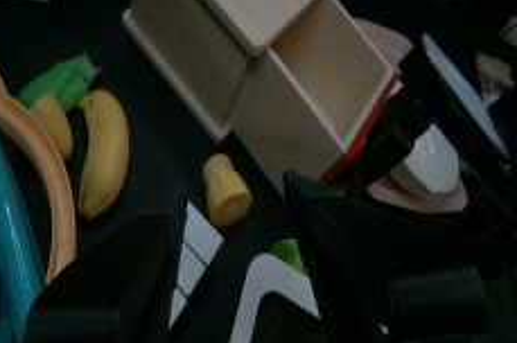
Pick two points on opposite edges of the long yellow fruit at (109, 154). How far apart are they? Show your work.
Real size ≈ 3.1 cm
Opposite edges: (88, 154), (128, 155)
Apparent size = sqrt((128 - 88)^2 + (155 - 154)^2) = 40 px
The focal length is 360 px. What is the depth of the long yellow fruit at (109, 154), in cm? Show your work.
Distance from the camera = focal length * real size / apparent size = 360 * 3.1 / 40 = 27.9 cm
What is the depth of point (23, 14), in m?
0.336
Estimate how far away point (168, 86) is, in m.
0.352
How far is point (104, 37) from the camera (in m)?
0.353
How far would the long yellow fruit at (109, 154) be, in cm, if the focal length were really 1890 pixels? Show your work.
Distance from the camera = focal length * real size / apparent size = 1890 * 3.1 / 40 = 146.5 cm
